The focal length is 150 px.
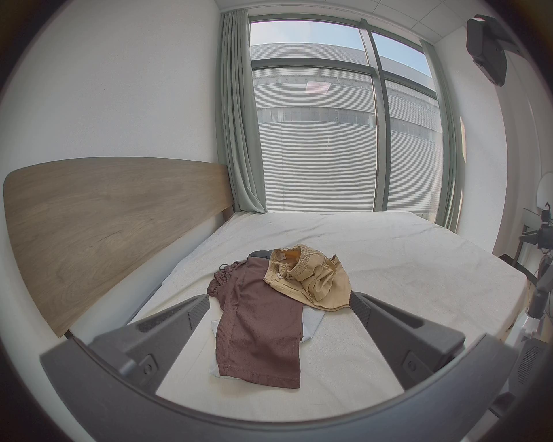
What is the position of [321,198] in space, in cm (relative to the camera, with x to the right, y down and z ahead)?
(49.6, -24.6, 157.4)

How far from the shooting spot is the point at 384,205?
1.433 meters

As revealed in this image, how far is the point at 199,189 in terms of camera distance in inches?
34.48

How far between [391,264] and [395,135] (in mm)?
1553

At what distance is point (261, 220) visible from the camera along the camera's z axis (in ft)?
3.956

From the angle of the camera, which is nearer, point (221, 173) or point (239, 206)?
point (221, 173)

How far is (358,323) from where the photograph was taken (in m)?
0.326

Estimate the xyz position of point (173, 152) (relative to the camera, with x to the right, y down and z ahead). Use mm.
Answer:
(-546, -367, 655)

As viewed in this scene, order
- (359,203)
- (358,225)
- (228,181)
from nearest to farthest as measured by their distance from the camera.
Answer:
1. (358,225)
2. (228,181)
3. (359,203)

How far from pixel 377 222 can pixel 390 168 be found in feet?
2.367

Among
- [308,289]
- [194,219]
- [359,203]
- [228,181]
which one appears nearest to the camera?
[308,289]

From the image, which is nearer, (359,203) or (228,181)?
(228,181)

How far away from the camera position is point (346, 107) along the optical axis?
1.278 metres

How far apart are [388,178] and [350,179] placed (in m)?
0.431

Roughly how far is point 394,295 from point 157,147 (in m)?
1.132

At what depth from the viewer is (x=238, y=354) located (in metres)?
0.236

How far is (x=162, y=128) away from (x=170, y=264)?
664mm

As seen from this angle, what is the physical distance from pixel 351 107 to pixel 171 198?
73.42 inches

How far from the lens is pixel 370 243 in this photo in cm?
75.5

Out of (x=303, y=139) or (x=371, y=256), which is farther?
(x=303, y=139)

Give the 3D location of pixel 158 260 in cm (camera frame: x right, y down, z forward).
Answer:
(-50.6, 17.0, 52.8)

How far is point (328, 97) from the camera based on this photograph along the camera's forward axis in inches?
49.58

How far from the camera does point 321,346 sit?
278mm
